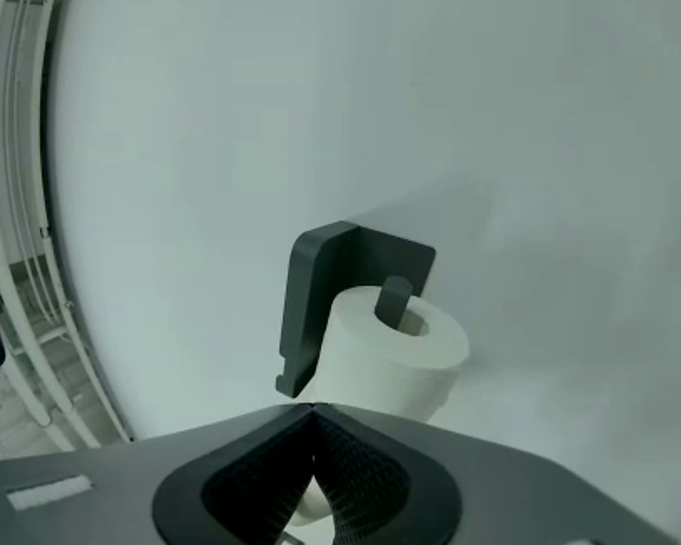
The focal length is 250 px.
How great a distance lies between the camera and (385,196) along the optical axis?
8.17 inches

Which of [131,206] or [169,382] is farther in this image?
[169,382]

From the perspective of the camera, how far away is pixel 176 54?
0.698 ft

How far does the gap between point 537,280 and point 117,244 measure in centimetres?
62.7

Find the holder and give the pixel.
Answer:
(340, 280)

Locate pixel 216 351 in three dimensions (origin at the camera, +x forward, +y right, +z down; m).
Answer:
(0.367, -0.197, 0.129)

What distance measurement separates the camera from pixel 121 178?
0.321m

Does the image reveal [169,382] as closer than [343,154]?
No

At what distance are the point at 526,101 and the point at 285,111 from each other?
197 millimetres

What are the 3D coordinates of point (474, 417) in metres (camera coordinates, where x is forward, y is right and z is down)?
(0.257, 0.159, 0.168)

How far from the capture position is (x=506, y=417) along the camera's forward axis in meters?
0.240

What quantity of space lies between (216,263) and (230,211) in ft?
0.243

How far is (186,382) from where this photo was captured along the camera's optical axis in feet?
1.464

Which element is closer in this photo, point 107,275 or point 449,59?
point 449,59

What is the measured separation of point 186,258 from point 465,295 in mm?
347

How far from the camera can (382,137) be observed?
19.0cm

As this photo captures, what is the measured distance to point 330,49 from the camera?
0.172 meters

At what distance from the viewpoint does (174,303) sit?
1.203ft
